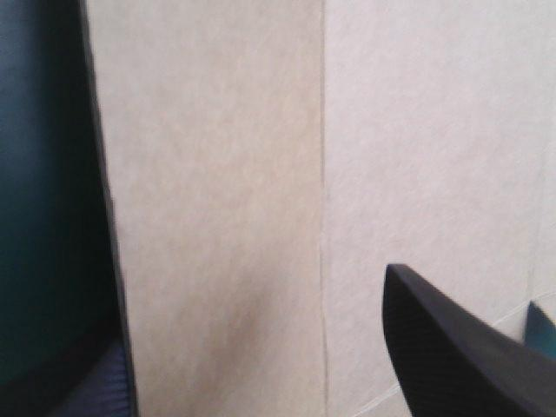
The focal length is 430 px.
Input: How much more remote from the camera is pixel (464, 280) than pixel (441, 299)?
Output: 0.132 metres
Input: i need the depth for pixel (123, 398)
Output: 0.082 metres
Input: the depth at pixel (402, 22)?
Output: 0.170 metres
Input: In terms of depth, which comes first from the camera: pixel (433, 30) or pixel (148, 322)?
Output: pixel (148, 322)
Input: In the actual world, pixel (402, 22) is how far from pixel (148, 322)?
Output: 0.144 metres
